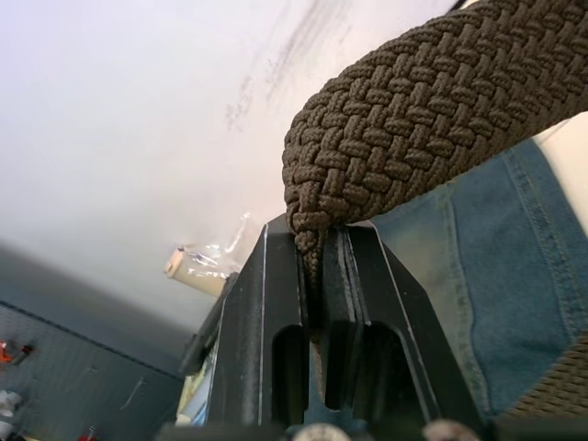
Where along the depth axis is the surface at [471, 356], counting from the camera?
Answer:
8.8 in
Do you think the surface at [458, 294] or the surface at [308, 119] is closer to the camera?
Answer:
the surface at [308, 119]
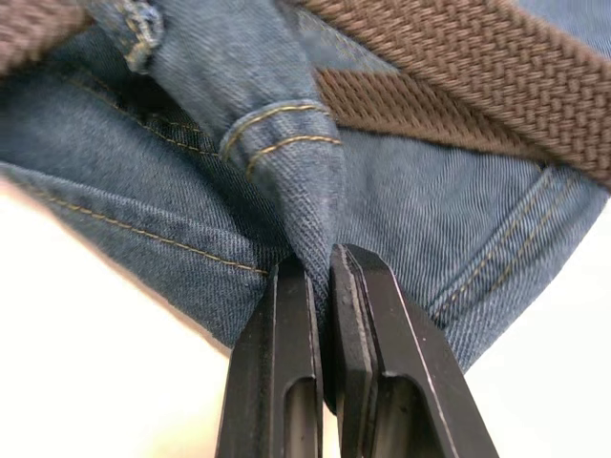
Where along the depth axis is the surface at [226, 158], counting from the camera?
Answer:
3.6 in
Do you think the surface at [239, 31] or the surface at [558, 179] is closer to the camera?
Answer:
the surface at [239, 31]
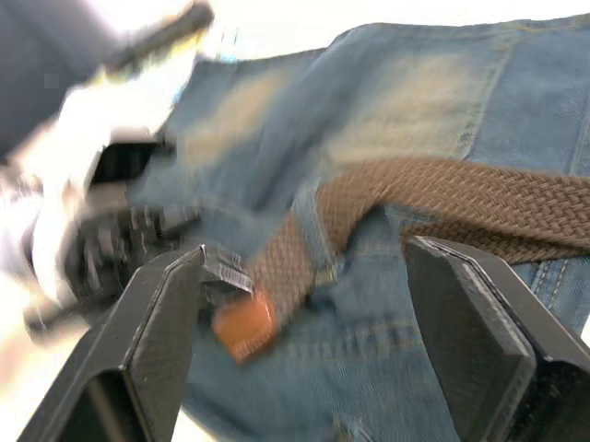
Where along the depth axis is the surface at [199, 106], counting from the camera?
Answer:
17.4 in
